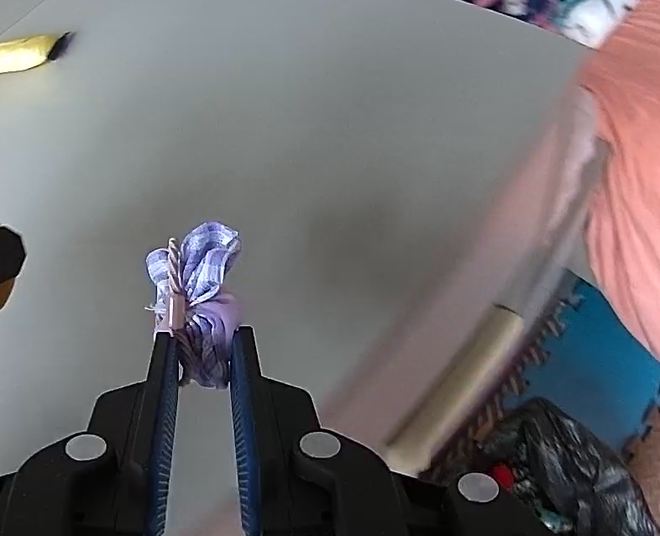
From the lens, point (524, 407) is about 26.0in away.
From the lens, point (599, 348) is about 35.0in away.
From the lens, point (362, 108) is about 10.0in away.
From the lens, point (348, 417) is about 8.0in away.
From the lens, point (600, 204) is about 26.3in away.
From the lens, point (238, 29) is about 12.3in away.
